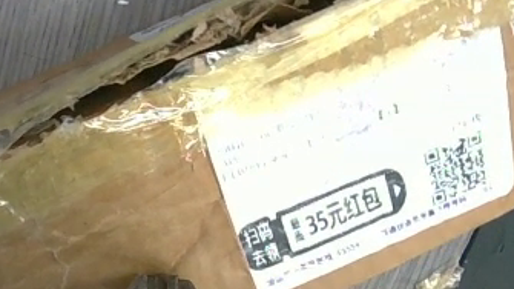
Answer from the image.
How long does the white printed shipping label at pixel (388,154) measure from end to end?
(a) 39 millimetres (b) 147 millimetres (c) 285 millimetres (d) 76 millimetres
d
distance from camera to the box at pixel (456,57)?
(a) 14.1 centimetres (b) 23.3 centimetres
a
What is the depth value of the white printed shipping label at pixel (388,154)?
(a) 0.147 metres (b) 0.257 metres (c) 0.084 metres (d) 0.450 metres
a
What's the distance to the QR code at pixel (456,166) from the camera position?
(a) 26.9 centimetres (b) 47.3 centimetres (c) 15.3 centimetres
c
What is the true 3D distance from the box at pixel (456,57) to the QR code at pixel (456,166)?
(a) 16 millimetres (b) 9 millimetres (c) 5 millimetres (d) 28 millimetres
d
